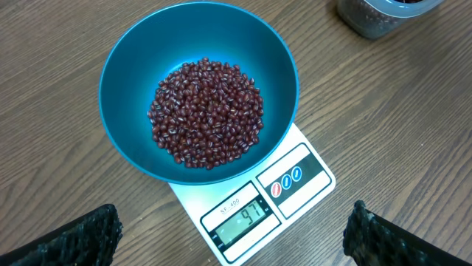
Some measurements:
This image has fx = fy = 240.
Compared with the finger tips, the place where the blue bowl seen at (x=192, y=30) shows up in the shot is higher.
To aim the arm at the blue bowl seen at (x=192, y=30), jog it 1.8in to the left and 2.3in up.
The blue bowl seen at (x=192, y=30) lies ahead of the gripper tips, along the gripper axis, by 7.8in.
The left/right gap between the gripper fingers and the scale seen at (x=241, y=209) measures 0.2in to the right.
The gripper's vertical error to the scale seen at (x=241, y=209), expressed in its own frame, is 4.4in down.
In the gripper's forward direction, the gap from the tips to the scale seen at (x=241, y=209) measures 4.8in.
